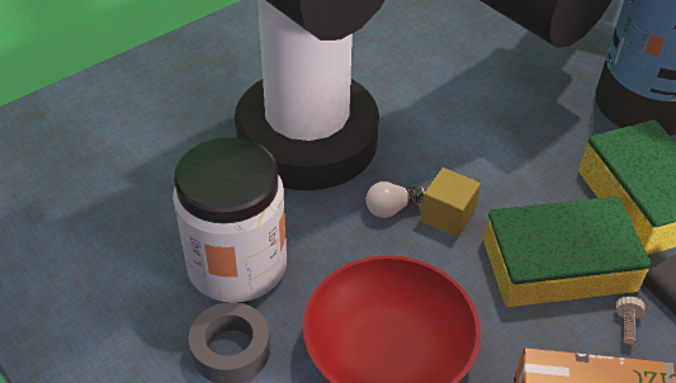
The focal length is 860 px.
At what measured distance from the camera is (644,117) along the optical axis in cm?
71.7

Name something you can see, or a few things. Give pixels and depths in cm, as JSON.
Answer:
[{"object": "bolt", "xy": [629, 316], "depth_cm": 58.9}, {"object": "sponge", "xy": [565, 251], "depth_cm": 60.0}]

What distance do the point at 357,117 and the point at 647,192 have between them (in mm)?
229

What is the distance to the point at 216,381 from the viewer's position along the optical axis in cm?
56.2

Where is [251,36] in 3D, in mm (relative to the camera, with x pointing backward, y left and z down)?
(-813, 80, -145)

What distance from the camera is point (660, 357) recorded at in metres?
0.582

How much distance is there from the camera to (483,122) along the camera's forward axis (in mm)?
739

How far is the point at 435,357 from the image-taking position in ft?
1.887

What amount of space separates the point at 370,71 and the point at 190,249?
284 mm

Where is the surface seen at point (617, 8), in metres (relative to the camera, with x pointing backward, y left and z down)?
(-0.853, -0.276, -0.181)

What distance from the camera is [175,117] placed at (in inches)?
28.99

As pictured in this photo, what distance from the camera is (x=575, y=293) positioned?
606 millimetres

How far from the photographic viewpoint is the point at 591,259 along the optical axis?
59.6 centimetres
